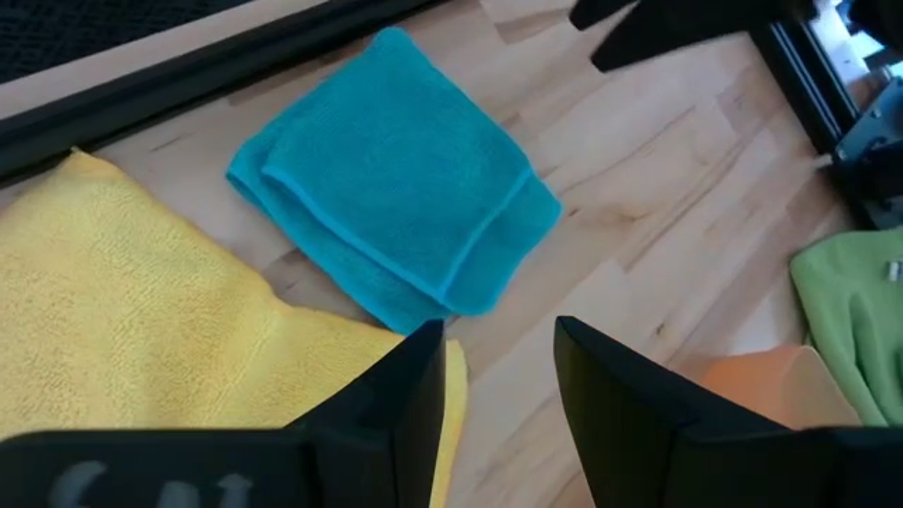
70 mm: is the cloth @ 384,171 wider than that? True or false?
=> True
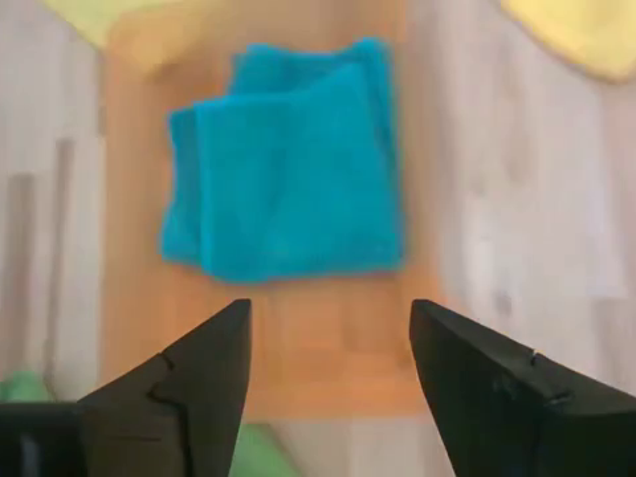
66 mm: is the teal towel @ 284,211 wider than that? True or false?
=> True
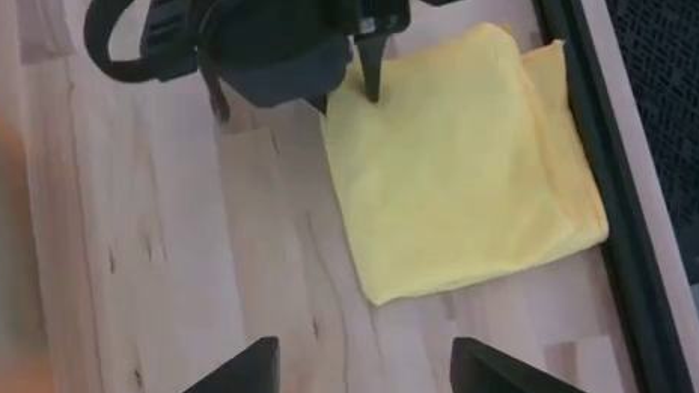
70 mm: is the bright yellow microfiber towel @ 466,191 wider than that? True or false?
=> True
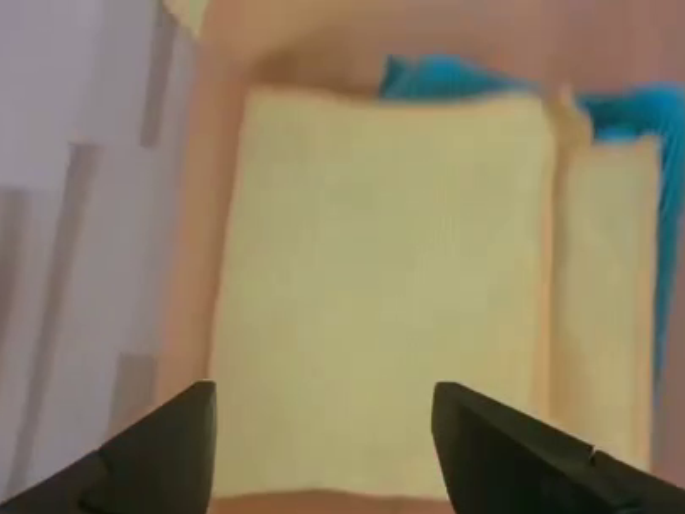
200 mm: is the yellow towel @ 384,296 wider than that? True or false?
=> False
